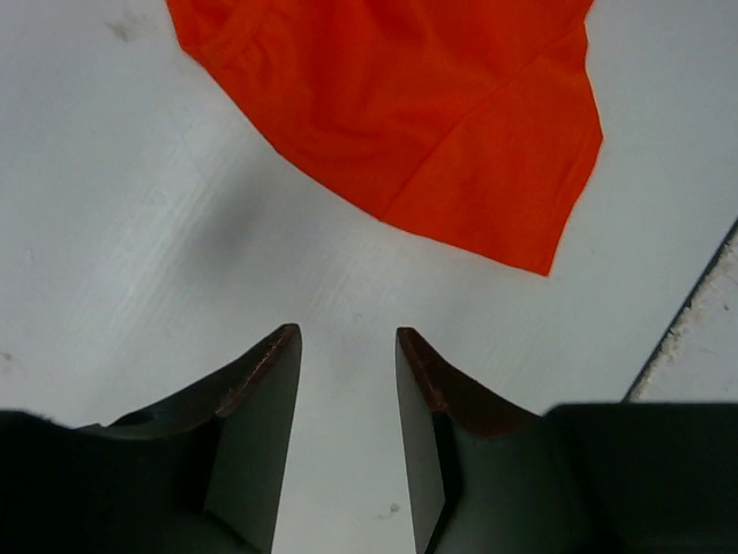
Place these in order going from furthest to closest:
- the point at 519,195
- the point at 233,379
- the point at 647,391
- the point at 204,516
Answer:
the point at 647,391
the point at 519,195
the point at 233,379
the point at 204,516

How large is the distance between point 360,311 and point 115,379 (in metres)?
0.155

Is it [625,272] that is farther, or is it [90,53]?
[625,272]

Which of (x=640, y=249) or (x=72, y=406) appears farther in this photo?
(x=640, y=249)

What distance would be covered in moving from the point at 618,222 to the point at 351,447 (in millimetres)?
260

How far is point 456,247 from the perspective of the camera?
0.994ft

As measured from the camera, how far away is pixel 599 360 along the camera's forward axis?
1.188 feet

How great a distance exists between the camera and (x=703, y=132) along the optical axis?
0.342 meters

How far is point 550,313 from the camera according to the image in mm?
340

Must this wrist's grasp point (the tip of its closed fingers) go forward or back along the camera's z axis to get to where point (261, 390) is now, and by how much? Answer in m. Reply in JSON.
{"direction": "back", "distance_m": 0.056}

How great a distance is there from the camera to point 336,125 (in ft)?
0.872

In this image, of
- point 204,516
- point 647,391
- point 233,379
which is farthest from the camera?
point 647,391

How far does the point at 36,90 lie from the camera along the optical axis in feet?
0.751

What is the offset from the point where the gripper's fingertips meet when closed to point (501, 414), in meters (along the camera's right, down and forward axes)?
(0.029, 0.005, -0.073)

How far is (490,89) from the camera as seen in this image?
283mm

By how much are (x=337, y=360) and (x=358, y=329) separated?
2.5 centimetres

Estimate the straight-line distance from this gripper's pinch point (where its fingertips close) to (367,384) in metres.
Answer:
0.172

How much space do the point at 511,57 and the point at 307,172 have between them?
0.487ft

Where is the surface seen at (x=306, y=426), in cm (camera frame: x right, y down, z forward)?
(-4.0, 9.7, 30.8)

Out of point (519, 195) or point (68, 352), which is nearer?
point (68, 352)

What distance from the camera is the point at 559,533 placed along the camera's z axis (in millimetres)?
38

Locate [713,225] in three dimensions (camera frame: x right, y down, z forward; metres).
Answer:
(0.285, -0.048, 0.364)

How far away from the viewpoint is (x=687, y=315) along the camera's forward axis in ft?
1.237

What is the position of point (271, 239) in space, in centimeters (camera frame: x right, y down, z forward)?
(-5.7, -2.7, 27.5)

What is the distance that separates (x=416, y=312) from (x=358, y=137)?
121mm

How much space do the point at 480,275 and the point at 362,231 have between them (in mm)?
92

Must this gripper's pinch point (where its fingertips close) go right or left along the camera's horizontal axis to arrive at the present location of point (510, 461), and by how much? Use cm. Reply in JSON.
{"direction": "right", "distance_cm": 2.1}
